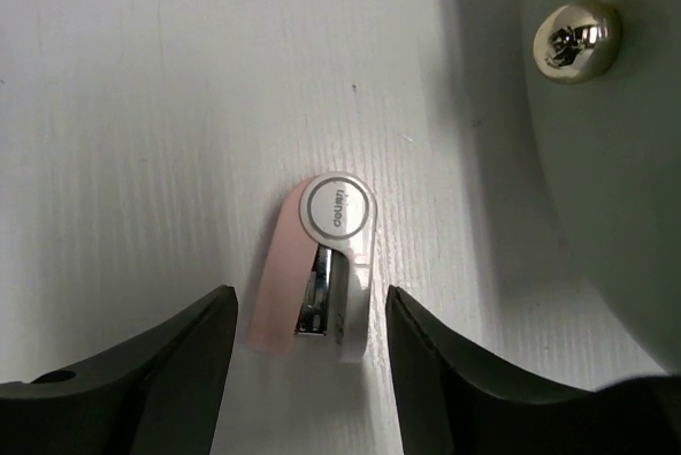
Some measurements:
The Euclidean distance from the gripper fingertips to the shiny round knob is 10.9 centimeters.
